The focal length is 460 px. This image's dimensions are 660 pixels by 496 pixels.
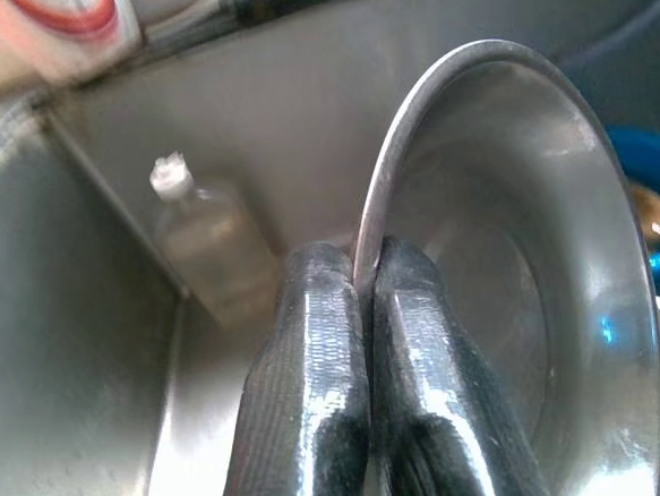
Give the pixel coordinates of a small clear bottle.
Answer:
[203, 246]

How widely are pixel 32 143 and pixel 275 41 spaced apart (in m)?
0.182

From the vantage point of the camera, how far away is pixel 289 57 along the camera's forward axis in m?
0.321

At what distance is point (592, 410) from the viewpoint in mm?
184

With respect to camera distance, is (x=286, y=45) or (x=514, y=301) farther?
(x=286, y=45)

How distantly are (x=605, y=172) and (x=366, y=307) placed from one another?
0.148 metres

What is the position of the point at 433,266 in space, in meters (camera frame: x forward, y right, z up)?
(0.085, 0.019, -0.003)

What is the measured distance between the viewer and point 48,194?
0.995ft

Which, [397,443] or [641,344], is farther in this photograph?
[641,344]

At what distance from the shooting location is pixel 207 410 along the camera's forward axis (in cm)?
35.8

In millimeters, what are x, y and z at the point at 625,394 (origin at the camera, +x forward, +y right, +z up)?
(184, 119, -59)

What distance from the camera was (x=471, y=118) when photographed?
0.476ft

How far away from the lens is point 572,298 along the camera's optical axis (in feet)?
0.624

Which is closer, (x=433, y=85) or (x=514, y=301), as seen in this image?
(x=433, y=85)

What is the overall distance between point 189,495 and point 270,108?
28.7 centimetres

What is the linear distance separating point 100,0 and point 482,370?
343 millimetres

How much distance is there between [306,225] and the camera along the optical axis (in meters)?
0.417

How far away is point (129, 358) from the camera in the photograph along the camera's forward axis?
344mm
